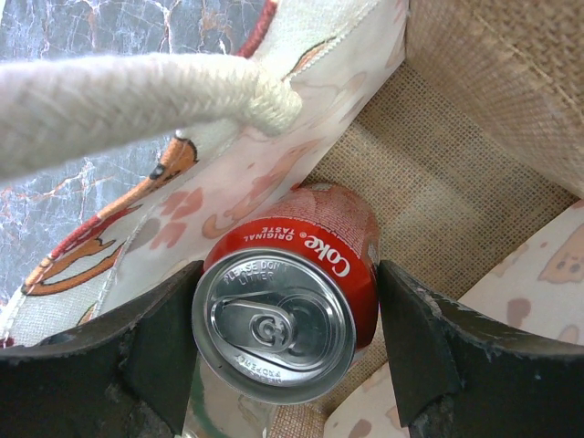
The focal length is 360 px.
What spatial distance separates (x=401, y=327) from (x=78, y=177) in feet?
0.814

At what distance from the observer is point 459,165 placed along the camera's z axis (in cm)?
19.1

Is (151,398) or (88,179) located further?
(88,179)

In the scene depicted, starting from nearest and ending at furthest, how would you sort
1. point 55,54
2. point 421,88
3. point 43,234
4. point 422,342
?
point 422,342 < point 421,88 < point 55,54 < point 43,234

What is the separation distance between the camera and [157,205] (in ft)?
0.350

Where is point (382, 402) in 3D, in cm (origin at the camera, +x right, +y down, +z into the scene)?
(4.9, 10.6, 20.2)

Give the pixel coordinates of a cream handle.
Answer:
(138, 101)

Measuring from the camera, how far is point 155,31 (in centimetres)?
21.5

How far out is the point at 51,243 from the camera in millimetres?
274

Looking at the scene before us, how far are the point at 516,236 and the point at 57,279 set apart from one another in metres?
0.206

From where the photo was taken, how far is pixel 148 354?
3.19 inches

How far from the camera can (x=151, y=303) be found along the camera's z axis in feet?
0.314

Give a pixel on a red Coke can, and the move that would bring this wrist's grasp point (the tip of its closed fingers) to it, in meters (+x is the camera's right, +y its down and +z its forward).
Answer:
[301, 275], offset (0.004, -0.002, -0.040)

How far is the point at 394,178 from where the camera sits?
0.202 metres

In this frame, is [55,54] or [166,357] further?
[55,54]

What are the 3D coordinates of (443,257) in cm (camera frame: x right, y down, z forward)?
(8.4, 2.3, 20.5)

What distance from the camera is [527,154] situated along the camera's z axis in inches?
4.40

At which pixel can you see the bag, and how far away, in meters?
[456, 182], 0.194 meters

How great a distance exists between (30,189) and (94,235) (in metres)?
0.233

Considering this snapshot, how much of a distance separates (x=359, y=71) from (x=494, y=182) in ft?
0.389
